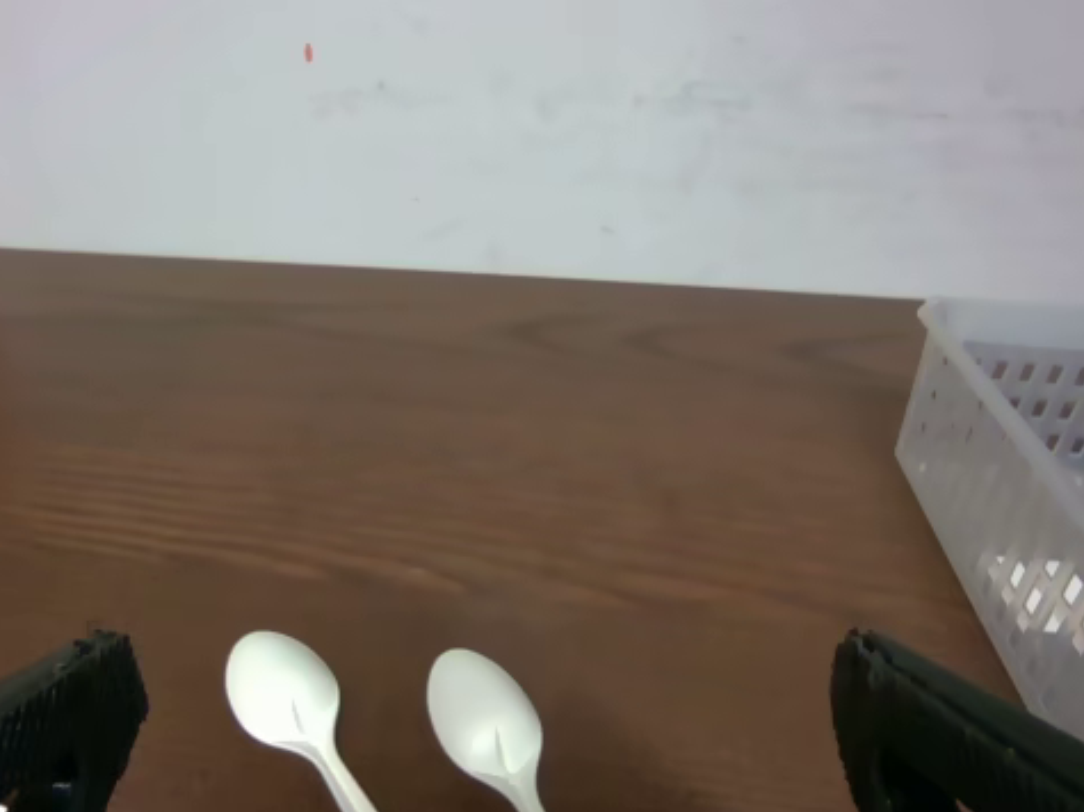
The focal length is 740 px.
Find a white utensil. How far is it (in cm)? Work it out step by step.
Pixel: (484, 717)
Edge pixels: (463, 768), (528, 703)
Size in the image = √((528 - 463)² + (768 - 703)²) = 92 px
Physical size ≈ 3.3 cm
Depth = focal length · physical size / size in the image = 740 · 3.3 / 92 = 26.5 cm
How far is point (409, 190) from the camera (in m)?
0.574
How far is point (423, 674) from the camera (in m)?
0.288
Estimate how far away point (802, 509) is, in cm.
37.3
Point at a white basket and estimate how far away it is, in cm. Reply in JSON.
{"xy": [1023, 468], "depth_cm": 27.6}
